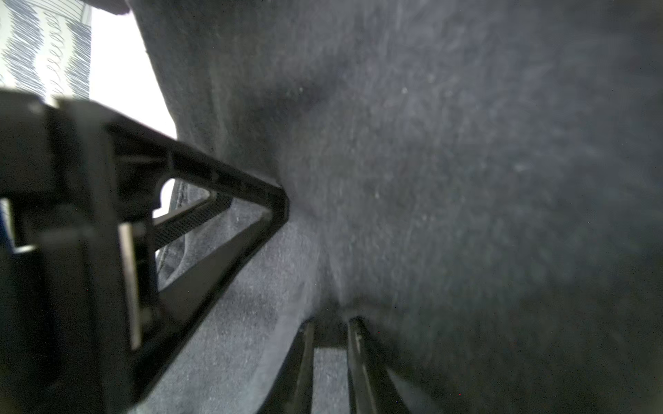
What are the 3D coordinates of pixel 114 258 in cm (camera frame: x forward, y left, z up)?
(5.6, 5.1, -1.2)

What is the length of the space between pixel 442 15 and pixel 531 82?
2.8cm

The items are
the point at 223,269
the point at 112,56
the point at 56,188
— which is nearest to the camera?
the point at 56,188

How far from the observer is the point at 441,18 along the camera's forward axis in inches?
2.43

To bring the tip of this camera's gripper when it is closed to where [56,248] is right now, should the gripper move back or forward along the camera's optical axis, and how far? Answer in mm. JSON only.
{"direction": "back", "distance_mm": 46}

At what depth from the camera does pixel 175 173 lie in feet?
0.246

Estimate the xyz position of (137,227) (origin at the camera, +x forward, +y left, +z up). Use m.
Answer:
(0.064, 0.053, -0.006)

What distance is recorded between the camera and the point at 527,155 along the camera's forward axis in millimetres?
62

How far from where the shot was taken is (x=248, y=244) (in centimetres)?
11.0

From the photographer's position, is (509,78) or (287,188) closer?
(509,78)

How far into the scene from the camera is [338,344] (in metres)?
0.106

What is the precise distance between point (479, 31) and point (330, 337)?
0.383 ft

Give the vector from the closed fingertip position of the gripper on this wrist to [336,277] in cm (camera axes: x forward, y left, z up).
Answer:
(1.4, -0.3, 1.9)

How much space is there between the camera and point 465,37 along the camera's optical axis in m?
0.062

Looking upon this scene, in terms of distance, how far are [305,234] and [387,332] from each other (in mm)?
56

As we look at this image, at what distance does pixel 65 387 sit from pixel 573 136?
13.2 cm

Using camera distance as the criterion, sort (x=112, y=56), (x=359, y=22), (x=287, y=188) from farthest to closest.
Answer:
1. (x=112, y=56)
2. (x=287, y=188)
3. (x=359, y=22)

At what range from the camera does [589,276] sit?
0.063 meters

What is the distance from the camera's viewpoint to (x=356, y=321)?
0.331 ft

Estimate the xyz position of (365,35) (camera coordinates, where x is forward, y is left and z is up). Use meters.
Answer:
(0.073, -0.012, 0.050)

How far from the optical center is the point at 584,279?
0.064m

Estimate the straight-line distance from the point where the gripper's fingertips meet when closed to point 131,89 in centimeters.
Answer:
32.3

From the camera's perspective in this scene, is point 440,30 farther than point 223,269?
No

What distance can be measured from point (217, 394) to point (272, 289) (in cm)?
8.2

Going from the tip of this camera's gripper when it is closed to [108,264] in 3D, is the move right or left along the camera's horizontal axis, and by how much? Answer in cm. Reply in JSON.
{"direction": "left", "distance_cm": 5.3}

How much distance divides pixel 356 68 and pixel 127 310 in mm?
93
